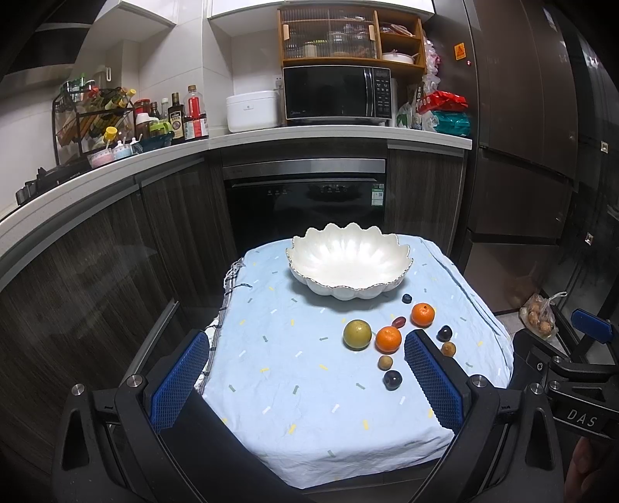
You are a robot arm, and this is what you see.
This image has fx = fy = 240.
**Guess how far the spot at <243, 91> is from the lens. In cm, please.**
Roughly 103.9 cm from the viewpoint.

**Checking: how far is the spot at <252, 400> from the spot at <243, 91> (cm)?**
Estimated: 140.6 cm.

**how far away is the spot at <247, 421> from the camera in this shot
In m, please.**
About 0.268 m.

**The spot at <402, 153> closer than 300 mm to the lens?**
no

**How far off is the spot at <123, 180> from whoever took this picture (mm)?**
The camera is 373 mm from the spot at <123, 180>.

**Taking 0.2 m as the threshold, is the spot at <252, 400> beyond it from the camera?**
yes

